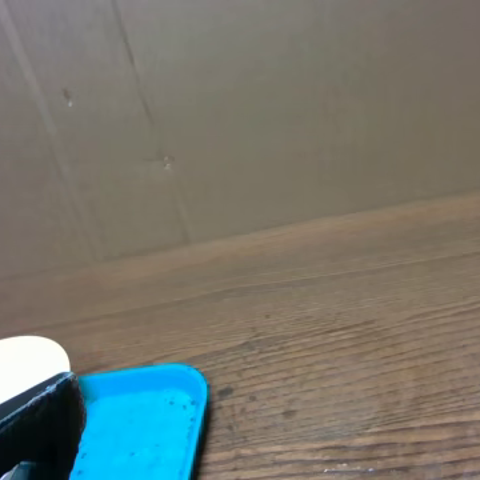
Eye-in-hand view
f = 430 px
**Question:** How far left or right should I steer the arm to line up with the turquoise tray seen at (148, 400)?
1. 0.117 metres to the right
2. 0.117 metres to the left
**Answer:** 2

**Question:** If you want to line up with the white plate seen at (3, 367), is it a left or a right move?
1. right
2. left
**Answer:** 2

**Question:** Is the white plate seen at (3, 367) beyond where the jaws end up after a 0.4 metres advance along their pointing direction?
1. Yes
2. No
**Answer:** 2

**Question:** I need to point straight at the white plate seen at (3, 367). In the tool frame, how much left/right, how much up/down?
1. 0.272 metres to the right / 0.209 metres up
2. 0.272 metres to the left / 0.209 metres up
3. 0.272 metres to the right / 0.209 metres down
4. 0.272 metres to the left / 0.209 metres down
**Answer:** 4

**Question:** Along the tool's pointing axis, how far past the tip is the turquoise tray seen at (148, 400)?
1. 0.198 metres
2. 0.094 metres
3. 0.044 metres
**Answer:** 1

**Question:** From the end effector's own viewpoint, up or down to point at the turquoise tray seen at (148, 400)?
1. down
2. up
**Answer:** 1

